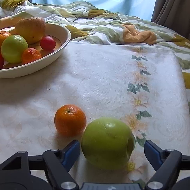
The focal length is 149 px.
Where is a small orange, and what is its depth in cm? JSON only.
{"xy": [70, 120], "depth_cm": 15.0}
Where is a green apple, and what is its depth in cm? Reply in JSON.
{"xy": [108, 143], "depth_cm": 11.2}
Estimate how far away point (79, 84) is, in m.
0.221
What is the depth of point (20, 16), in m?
0.674
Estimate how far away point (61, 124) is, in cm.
15.2
